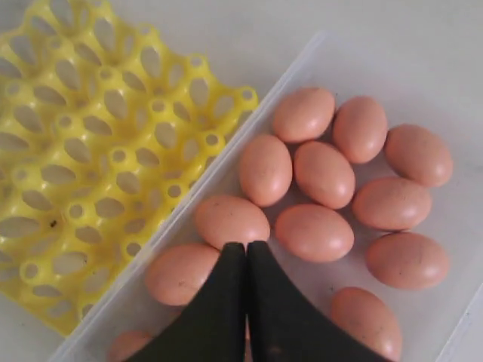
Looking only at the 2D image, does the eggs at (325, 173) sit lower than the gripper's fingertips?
No.

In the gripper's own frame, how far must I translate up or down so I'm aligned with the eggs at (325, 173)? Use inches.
The gripper should go 1.1 inches down.

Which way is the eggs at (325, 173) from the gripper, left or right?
right

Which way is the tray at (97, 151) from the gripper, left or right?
left

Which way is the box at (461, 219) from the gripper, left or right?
right

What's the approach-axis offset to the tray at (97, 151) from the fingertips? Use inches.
6.9 inches along the approach axis.

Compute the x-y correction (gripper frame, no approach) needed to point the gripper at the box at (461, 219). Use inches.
You'd move 7.5 inches right and 3.2 inches down.

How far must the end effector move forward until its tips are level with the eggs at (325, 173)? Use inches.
6.0 inches in the pointing direction.

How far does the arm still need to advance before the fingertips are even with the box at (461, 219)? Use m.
Close to 0.184 meters.

